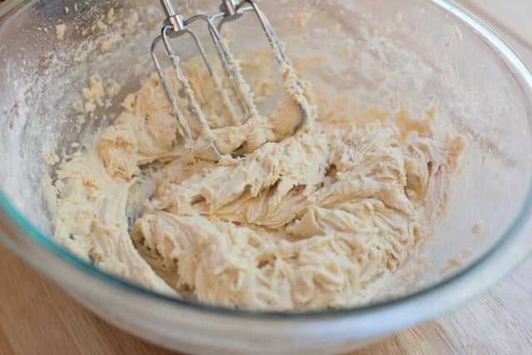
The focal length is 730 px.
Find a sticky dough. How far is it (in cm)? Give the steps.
Location: (258, 204)
Opposite edges: (58, 208), (444, 201)
Apparent size = sqrt((444 - 58)^2 + (208 - 201)^2) = 386 px
Actual size: about 17.0 cm
Depth = focal length * actual size / apparent size = 730 * 17.0 / 386 = 32.2 cm
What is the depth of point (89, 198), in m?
0.322
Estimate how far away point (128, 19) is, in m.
0.350
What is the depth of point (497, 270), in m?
0.250
